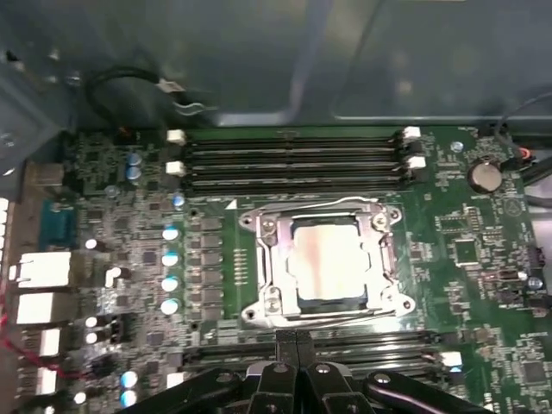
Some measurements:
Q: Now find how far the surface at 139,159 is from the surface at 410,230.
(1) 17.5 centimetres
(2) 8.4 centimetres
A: (1)
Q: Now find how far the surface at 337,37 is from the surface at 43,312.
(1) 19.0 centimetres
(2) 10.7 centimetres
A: (1)
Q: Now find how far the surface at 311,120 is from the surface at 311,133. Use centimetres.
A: 0.9 centimetres
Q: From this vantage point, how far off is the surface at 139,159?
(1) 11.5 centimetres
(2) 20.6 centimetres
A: (2)
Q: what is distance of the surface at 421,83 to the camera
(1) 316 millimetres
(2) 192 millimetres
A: (2)
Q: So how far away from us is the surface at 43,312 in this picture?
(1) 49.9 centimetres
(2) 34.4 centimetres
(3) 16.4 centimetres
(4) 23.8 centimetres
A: (3)
